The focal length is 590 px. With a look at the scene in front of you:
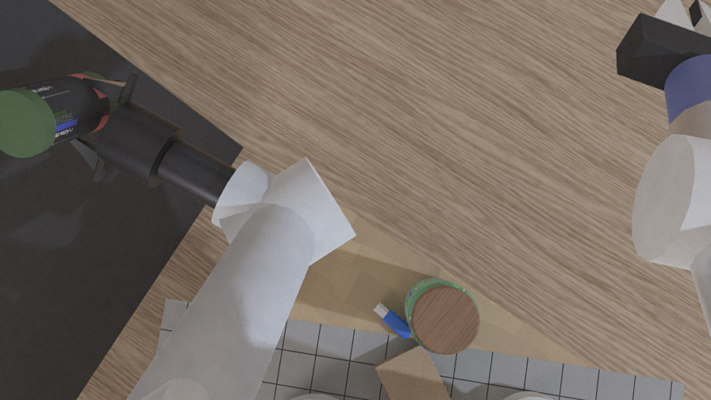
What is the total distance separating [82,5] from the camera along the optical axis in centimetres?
156.8

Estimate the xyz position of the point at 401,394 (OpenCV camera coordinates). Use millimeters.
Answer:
(52, 222, 678)

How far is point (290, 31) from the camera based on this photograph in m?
1.53

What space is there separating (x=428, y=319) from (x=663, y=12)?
323 millimetres

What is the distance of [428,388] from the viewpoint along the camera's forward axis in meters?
0.68

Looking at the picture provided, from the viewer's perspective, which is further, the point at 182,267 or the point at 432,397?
the point at 182,267

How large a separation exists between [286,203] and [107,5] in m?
1.25

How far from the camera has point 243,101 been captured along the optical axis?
1518mm

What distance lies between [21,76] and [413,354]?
0.55 metres

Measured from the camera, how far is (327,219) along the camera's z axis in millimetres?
589

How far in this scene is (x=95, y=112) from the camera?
61.9 centimetres

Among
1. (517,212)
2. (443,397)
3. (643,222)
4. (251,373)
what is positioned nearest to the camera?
(643,222)

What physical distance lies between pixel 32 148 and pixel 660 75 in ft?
1.76

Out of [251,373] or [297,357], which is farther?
[297,357]

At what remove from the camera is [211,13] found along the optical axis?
1545 millimetres

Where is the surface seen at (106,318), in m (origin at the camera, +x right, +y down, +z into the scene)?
(-0.561, 0.267, 1.338)

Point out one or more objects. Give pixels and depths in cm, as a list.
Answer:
- jar [442, 316]: 55.9 cm
- plug [393, 321]: 69.3 cm
- bottle [51, 113]: 55.3 cm

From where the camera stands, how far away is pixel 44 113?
0.55 metres
